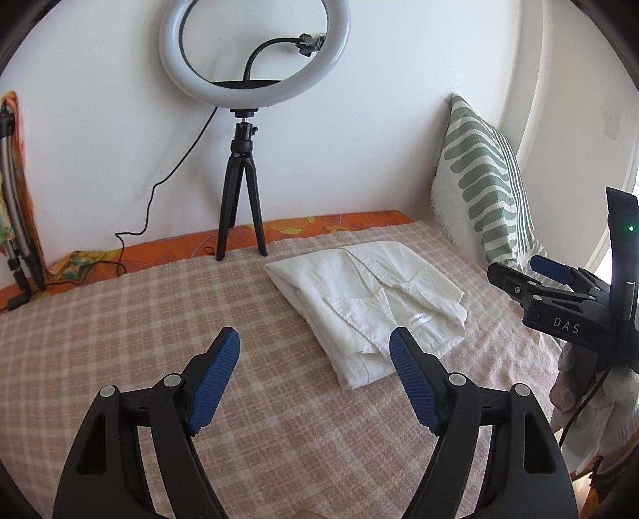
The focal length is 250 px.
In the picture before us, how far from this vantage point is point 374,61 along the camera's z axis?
35.7 cm

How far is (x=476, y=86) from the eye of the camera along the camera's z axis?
51.8 centimetres

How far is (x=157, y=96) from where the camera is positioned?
233 millimetres

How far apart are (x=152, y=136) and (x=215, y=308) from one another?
271 mm

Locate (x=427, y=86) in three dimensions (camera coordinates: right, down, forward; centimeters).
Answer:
(28.6, -45.0, 45.2)

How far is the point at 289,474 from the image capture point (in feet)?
0.511

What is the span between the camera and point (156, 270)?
1.031ft

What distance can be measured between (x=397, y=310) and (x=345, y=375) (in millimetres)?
124

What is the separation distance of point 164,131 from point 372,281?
0.385m

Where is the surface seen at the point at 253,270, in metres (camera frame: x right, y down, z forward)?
(-0.091, 0.010, 0.355)

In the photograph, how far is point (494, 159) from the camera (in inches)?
21.20

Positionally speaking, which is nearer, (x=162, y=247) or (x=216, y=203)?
(x=162, y=247)

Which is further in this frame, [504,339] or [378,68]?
[378,68]

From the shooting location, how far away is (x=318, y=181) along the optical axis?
493 millimetres

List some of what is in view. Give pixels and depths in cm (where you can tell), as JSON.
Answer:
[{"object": "folded tripod", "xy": [15, 199]}, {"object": "green-patterned pillow", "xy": [487, 191], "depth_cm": 51.6}, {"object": "black tripod", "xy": [230, 187], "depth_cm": 32.2}, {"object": "white garment", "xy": [359, 295], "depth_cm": 32.2}, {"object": "checked blanket", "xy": [119, 319], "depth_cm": 23.5}]

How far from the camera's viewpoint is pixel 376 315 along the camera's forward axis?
294 millimetres

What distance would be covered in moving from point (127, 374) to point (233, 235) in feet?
0.982

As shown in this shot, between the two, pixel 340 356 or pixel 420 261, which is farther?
pixel 420 261
